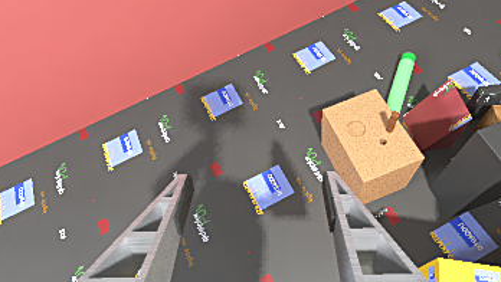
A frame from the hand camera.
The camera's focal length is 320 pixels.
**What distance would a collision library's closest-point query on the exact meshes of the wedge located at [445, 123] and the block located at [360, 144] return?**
0.04 meters

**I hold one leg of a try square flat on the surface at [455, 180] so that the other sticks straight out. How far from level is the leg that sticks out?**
0 deg

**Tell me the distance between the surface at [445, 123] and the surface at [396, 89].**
0.08 meters

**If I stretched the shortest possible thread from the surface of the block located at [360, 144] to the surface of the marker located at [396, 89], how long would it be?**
0.01 meters

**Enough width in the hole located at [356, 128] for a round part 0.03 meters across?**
no

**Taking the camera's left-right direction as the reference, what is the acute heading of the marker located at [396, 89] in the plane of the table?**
65 deg

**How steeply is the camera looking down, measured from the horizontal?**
59 deg

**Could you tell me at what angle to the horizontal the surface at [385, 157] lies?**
0 deg

